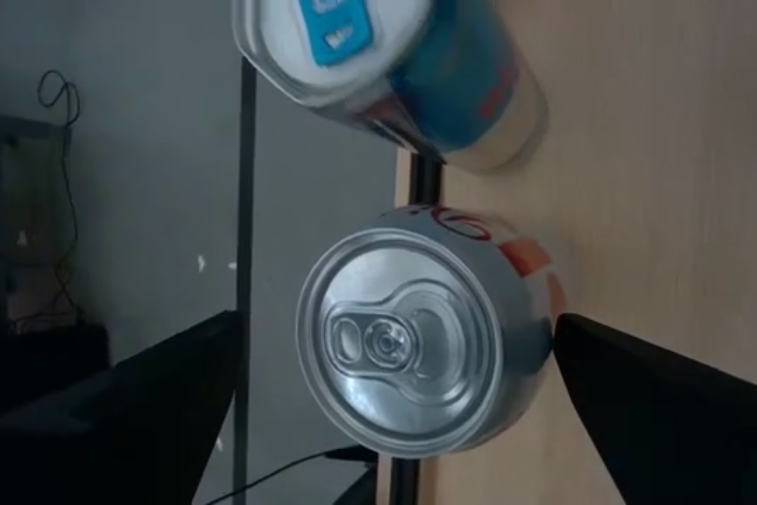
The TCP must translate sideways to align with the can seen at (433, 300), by 0.4 cm to the right.
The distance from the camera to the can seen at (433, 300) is 9.3 cm.
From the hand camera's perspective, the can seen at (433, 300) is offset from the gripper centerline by 1.5 cm up.
